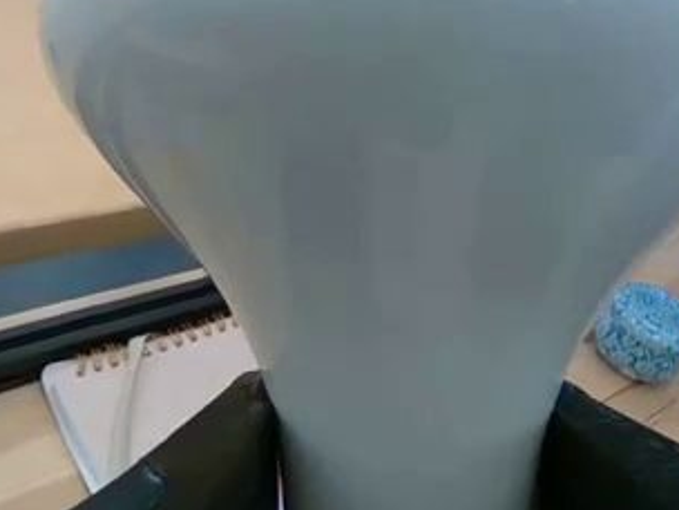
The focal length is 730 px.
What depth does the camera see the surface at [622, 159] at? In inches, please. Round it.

3

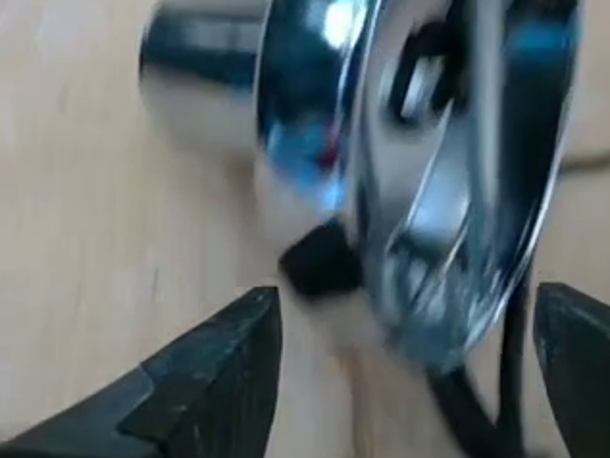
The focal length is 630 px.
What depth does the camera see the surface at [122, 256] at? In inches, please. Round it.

6

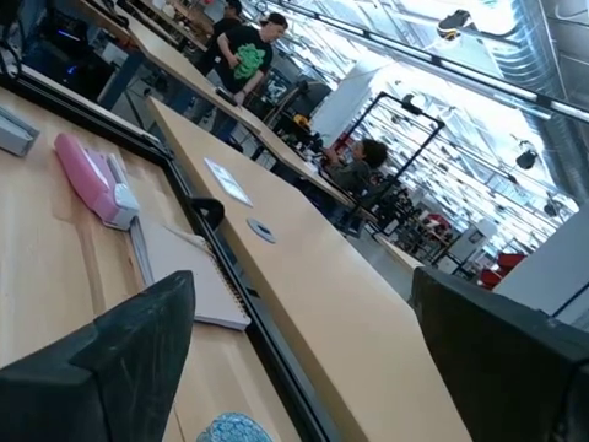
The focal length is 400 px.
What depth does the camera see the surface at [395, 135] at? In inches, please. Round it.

173

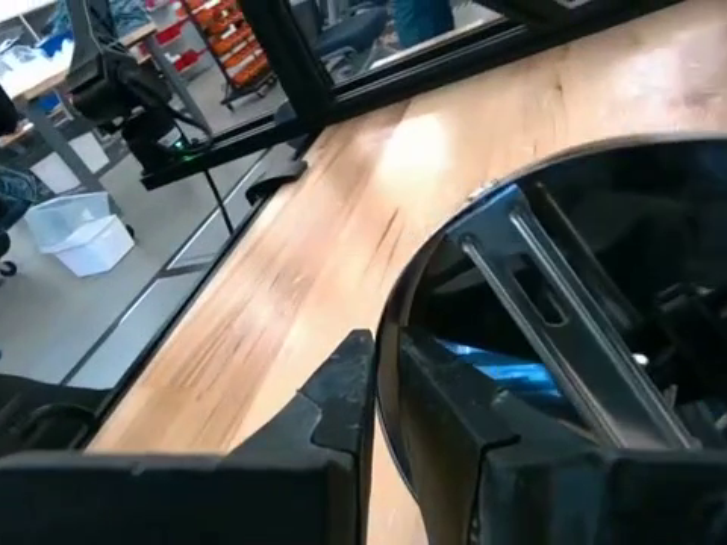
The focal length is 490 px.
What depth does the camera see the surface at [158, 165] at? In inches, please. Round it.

24

